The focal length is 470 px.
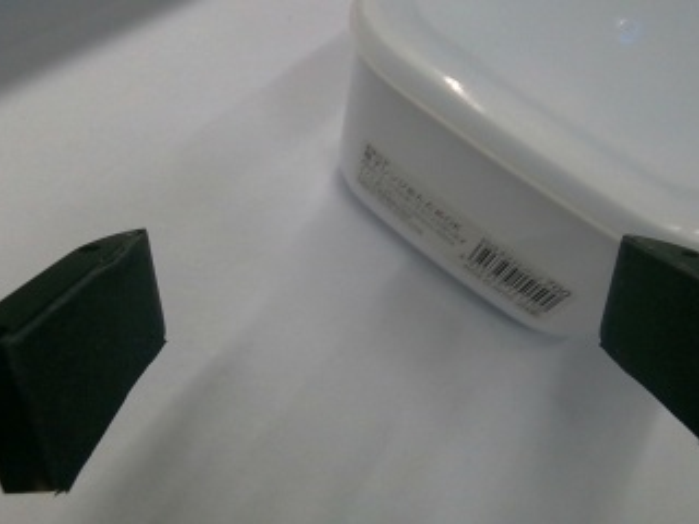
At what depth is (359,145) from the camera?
0.138m

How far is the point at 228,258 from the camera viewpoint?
0.142 metres

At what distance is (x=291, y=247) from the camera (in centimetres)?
14.7

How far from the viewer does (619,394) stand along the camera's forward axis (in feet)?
0.455

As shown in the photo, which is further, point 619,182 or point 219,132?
point 219,132

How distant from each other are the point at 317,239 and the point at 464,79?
6.7 cm

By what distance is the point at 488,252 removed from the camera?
130 millimetres

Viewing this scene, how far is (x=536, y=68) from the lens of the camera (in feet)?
0.359

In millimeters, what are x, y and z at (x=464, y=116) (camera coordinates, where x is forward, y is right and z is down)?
(102, 25, -31)

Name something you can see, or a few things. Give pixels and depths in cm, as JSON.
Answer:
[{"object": "container", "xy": [564, 140], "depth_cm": 9.8}]

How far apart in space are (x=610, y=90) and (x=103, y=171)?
146mm

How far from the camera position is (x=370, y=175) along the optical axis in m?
0.141

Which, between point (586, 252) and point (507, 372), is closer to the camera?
point (586, 252)

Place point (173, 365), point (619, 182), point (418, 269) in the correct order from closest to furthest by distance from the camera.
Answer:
1. point (619, 182)
2. point (173, 365)
3. point (418, 269)

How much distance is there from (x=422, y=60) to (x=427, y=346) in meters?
0.077

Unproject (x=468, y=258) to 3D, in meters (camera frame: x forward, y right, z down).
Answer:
(0.136, 0.034, -0.001)

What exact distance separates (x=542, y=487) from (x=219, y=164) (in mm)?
136

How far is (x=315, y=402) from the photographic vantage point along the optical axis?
0.407 ft
